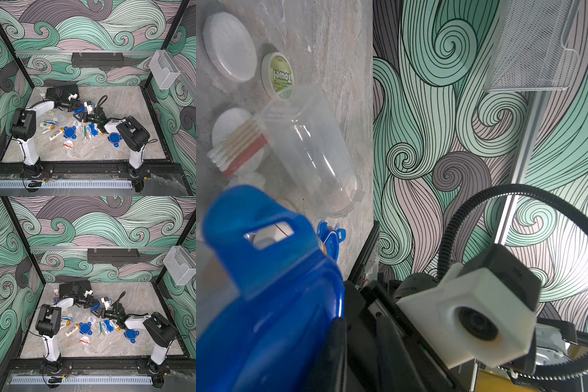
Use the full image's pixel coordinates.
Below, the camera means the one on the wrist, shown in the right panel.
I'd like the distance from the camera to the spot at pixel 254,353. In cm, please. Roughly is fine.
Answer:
The spot at pixel 254,353 appears at a camera distance of 6 centimetres.
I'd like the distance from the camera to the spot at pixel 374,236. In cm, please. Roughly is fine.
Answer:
The spot at pixel 374,236 appears at a camera distance of 78 centimetres.
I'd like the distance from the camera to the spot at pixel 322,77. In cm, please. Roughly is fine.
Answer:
The spot at pixel 322,77 appears at a camera distance of 33 centimetres.
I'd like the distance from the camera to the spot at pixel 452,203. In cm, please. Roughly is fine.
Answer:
The spot at pixel 452,203 appears at a camera distance of 77 centimetres.
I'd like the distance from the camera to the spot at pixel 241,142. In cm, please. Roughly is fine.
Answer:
The spot at pixel 241,142 appears at a camera distance of 19 centimetres.
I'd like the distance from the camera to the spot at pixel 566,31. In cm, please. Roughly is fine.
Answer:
The spot at pixel 566,31 appears at a camera distance of 53 centimetres.
